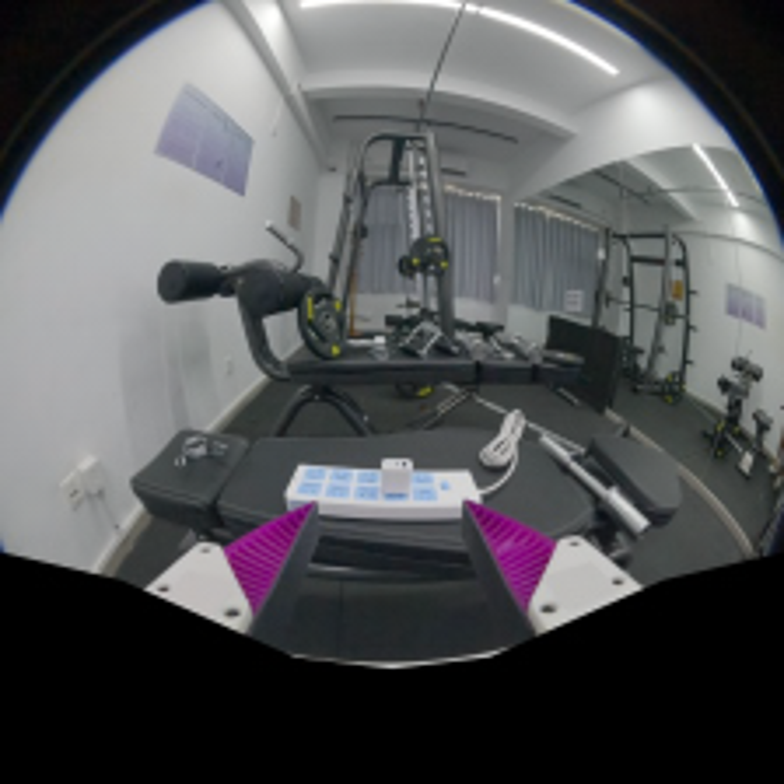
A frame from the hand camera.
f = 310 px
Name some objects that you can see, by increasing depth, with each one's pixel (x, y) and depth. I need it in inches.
1. white charger: [397, 474]; 16.8 in
2. white power strip: [337, 491]; 17.5 in
3. black weight bench: [236, 491]; 17.8 in
4. coiled white cable: [502, 449]; 22.7 in
5. black weight plate: [320, 316]; 39.7 in
6. black weight bench: [323, 383]; 40.2 in
7. black weight plate: [428, 253]; 84.0 in
8. black weight plate: [411, 390]; 92.9 in
9. wall poster: [572, 299]; 107.3 in
10. squat rack: [344, 253]; 148.5 in
11. gray curtain: [386, 211]; 158.8 in
12. gray curtain: [470, 222]; 164.0 in
13. gray curtain: [554, 257]; 171.4 in

